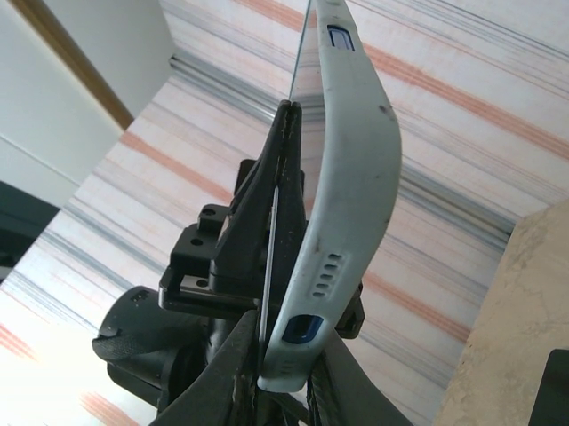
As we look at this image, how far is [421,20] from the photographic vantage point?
0.491 metres

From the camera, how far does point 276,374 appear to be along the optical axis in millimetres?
81

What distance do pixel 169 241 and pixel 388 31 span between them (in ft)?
2.050

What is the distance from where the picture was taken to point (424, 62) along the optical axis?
0.551 m

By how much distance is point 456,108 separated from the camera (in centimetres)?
59.6

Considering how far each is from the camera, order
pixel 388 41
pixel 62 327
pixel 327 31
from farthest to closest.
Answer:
pixel 62 327, pixel 388 41, pixel 327 31

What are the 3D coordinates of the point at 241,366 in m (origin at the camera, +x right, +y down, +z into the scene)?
(-0.008, 0.030, 0.066)

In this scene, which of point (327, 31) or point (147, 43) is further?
point (147, 43)

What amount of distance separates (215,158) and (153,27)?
1524 mm

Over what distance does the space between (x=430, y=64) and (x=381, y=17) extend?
0.106 metres

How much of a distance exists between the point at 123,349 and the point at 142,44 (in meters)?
2.217

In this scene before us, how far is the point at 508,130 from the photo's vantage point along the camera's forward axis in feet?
1.881

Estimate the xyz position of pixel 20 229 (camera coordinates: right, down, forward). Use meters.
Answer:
(-1.848, 0.131, 2.452)

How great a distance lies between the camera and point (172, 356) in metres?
0.222

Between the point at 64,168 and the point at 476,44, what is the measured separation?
107.08 inches

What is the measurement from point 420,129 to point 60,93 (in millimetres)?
2133

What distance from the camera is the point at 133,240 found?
824 millimetres

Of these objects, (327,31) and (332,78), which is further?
(327,31)

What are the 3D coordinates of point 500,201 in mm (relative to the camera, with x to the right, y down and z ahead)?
(469, -21, 745)

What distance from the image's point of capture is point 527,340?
0.532 m

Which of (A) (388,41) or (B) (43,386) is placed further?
(B) (43,386)

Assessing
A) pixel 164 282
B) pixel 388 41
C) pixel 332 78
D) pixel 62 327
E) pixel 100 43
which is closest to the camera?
pixel 332 78

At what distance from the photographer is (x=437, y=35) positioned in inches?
19.53
